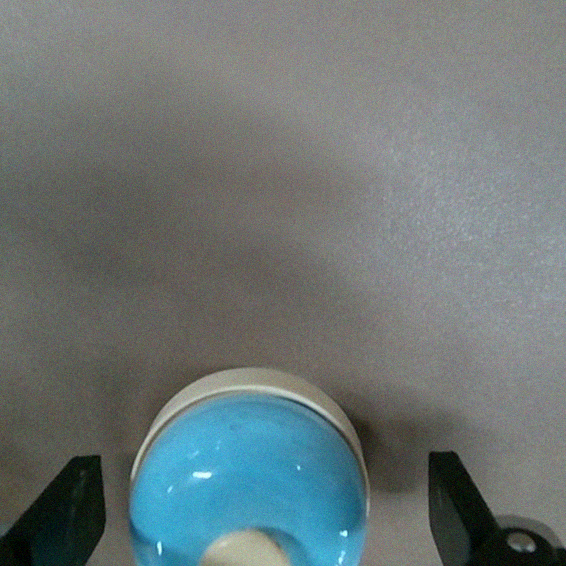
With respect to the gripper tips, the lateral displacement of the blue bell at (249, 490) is 0.1 cm to the left.
